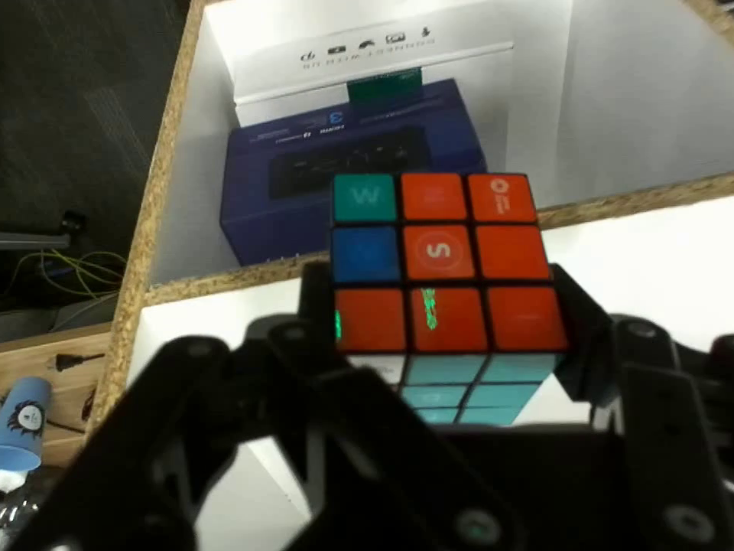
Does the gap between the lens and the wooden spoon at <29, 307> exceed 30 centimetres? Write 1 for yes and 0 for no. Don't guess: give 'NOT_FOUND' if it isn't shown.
NOT_FOUND
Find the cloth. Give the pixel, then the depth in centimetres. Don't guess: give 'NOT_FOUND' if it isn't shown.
NOT_FOUND
Is the surface at <80, 496> out past 3 centimetres from the camera? Write 1 for yes and 0 for no.
1
what depth is the cube at <441, 252> at
Don't guess: give 'NOT_FOUND' if it isn't shown.
15.2 centimetres.
